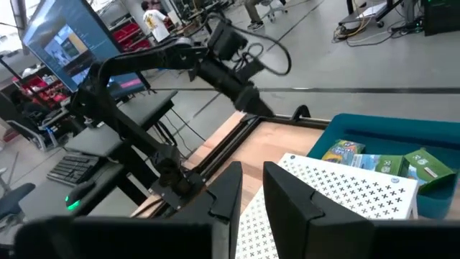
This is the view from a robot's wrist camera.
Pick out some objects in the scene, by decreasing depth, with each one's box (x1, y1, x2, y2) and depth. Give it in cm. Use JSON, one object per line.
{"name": "red storage bin", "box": [27, 76, 47, 88], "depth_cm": 411.7}
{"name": "black keyboard", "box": [47, 154, 104, 186], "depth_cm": 111.5}
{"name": "large monitor", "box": [23, 0, 150, 98], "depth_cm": 93.5}
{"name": "black computer mouse", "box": [65, 180, 96, 210], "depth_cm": 89.2}
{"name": "teal plastic bin", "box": [307, 114, 460, 219], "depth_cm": 56.0}
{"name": "green snack box", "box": [322, 140, 364, 165], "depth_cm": 54.8}
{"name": "green snack box", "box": [405, 149, 455, 193], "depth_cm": 42.7}
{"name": "green snack box", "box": [350, 154, 409, 177], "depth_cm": 42.6}
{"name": "white patterned box", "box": [236, 153, 418, 259], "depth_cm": 33.4}

